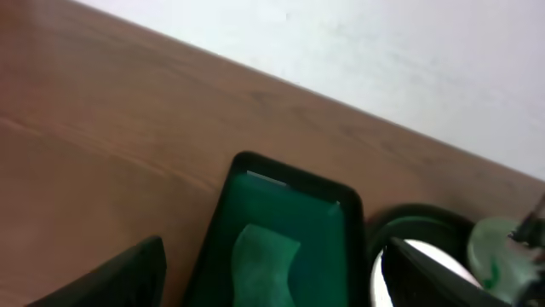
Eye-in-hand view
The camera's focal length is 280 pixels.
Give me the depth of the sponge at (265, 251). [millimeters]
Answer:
The camera is 302 mm from the sponge at (265, 251).
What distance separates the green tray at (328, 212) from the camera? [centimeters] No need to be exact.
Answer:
The depth is 40 cm.
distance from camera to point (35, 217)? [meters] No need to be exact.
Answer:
0.28 m.
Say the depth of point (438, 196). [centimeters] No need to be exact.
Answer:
52 cm from the camera.
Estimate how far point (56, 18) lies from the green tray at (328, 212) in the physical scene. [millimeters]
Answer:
614 mm
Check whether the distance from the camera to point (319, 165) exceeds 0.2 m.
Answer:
yes
